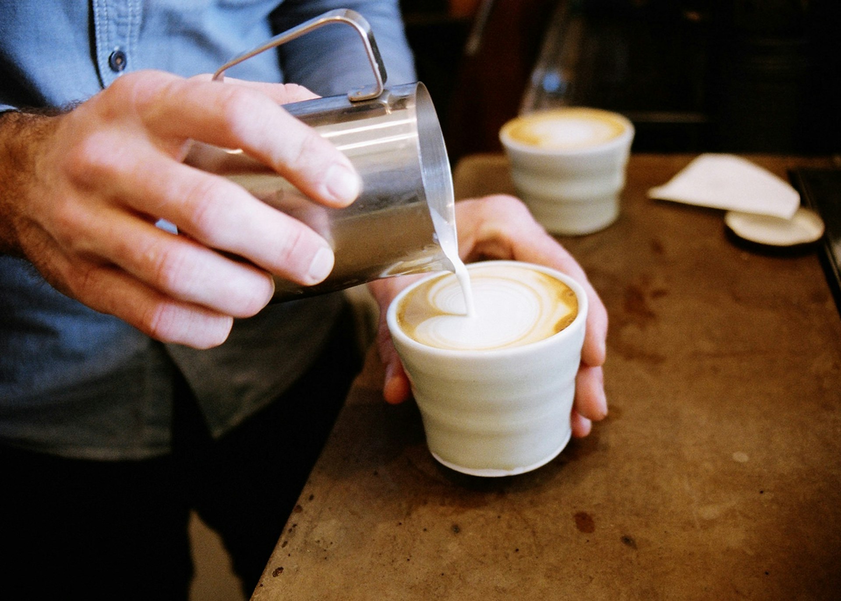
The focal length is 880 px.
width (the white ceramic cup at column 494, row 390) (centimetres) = 9.9
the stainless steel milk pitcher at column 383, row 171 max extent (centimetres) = 11.2
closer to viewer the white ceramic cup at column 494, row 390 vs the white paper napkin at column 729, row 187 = white ceramic cup
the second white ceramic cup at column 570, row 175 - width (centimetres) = 9.0
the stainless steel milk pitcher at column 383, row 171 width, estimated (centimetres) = 7.4
